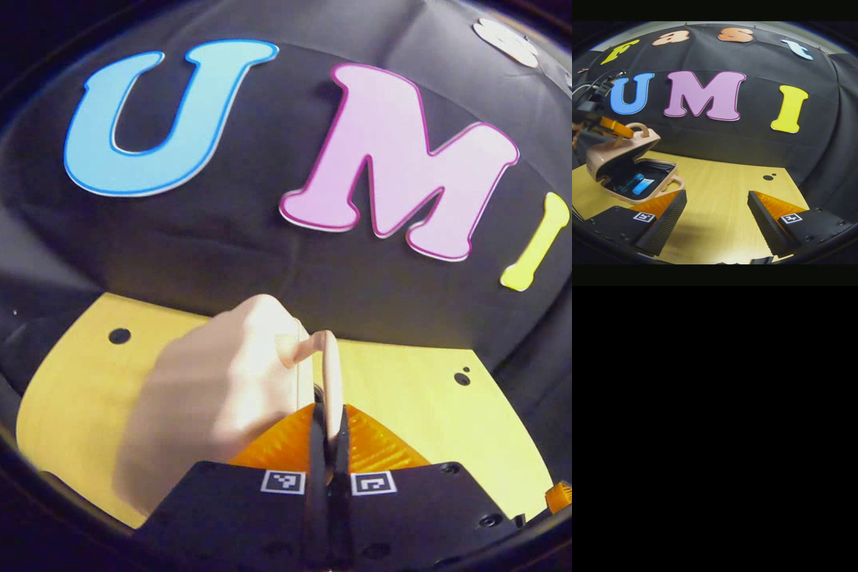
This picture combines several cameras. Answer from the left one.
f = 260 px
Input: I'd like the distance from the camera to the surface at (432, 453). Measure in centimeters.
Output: 33.5
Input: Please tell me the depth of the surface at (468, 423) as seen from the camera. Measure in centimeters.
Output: 39.8
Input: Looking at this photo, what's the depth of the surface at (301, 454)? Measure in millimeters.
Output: 80
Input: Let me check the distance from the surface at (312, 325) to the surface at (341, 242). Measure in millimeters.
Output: 256
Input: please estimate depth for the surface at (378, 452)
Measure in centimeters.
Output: 7.6
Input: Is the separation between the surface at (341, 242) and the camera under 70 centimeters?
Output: Yes.
